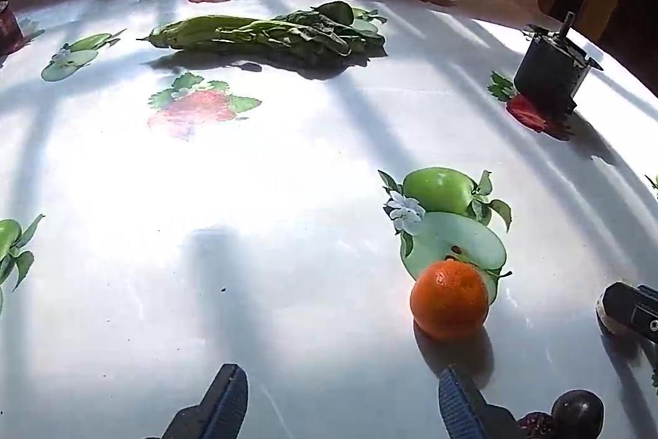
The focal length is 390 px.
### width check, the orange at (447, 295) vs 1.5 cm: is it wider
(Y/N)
Y

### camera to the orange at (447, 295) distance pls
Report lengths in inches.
Approx. 5.7 in

